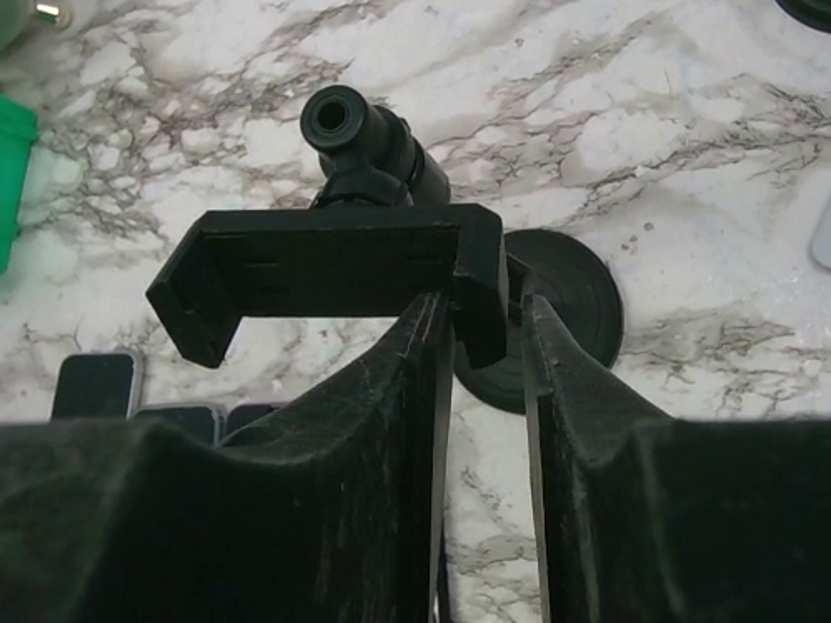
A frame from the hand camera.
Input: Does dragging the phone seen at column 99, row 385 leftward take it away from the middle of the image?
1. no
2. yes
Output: 2
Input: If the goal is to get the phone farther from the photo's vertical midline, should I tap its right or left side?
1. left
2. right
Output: 2
